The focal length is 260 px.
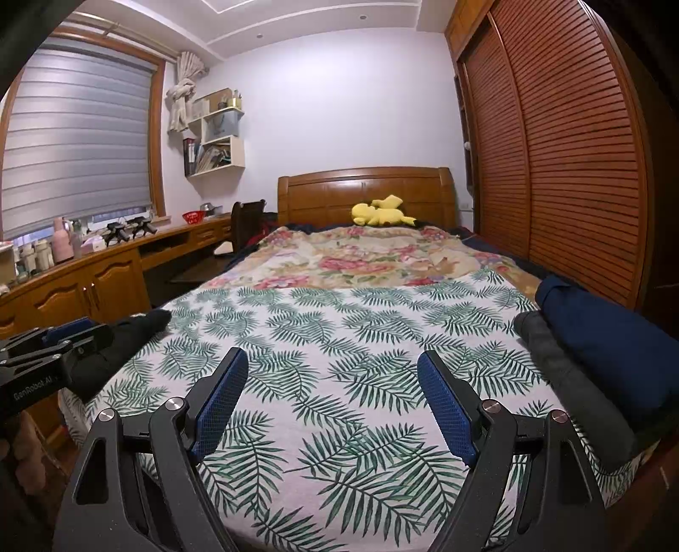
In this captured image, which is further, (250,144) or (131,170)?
(250,144)

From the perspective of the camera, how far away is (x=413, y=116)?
6.071 feet

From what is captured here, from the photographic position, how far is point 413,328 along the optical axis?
1.947 ft

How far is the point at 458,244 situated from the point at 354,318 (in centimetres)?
102.1

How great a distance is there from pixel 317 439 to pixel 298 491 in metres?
0.087

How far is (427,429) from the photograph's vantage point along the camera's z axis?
29.4 cm

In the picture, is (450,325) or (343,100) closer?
(450,325)

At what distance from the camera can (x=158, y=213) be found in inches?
70.03

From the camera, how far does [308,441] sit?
0.297m

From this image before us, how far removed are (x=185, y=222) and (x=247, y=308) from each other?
1672 millimetres

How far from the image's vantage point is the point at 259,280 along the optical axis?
108.7cm

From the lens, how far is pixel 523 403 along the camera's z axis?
11.33 inches

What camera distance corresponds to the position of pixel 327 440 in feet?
0.977

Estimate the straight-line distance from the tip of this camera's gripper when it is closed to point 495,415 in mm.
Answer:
82

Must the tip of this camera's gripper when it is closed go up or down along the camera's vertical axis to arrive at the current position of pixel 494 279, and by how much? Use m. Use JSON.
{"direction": "up", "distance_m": 0.045}

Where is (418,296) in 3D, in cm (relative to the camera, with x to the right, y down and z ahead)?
(26.5, 4.4, 77.1)

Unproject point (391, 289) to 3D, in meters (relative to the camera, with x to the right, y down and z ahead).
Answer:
(0.196, 0.025, 0.853)

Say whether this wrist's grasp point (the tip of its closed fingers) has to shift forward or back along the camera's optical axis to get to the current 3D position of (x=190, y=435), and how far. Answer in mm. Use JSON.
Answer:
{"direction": "back", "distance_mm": 64}

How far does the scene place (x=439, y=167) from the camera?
6.403 ft

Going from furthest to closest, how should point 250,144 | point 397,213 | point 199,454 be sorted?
1. point 250,144
2. point 397,213
3. point 199,454

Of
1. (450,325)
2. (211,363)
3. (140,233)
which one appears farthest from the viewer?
(140,233)

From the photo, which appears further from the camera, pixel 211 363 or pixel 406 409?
pixel 211 363

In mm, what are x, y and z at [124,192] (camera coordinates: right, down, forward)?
(-1582, -678, 1425)

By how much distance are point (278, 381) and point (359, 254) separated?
1.069 m

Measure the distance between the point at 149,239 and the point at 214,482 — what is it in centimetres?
148.8

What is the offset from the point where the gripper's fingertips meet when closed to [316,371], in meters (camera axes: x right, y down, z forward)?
(-0.030, 0.131, 0.341)

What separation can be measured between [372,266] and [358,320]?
0.531 metres
